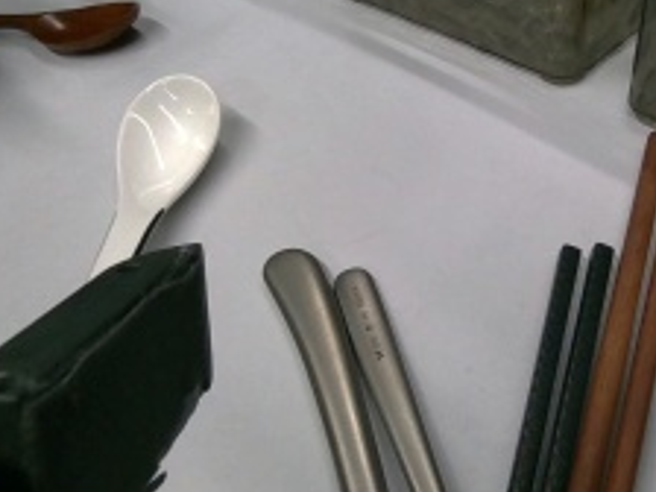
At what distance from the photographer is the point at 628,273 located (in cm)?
17.6

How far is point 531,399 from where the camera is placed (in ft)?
0.532

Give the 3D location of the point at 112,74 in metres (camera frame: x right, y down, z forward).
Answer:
(-0.105, -0.085, 0.334)

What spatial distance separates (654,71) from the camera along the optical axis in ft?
0.668

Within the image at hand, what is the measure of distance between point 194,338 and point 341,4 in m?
0.284

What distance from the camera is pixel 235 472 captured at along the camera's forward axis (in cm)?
17.5

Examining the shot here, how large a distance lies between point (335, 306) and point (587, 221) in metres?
0.087

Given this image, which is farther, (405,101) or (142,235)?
(405,101)

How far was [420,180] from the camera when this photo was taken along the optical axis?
0.758 feet

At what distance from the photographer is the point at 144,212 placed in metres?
0.235

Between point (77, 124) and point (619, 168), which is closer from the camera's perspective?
point (619, 168)

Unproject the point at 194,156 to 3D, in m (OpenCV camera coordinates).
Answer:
(-0.049, -0.034, 0.251)

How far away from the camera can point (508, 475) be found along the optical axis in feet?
0.507

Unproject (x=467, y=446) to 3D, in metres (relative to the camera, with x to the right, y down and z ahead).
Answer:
(0.036, 0.052, 0.162)

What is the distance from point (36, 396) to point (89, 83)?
11.86 inches

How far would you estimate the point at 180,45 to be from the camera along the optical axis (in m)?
0.340

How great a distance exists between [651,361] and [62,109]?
0.280 metres

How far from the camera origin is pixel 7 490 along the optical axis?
0.203ft

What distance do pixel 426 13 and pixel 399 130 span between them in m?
0.074

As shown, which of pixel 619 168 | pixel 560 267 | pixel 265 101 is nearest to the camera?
pixel 560 267

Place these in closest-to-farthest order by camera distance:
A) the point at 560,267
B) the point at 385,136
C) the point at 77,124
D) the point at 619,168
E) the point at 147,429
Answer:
1. the point at 147,429
2. the point at 560,267
3. the point at 619,168
4. the point at 385,136
5. the point at 77,124

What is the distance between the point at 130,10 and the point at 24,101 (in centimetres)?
7.0

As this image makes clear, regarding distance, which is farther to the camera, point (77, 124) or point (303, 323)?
point (77, 124)
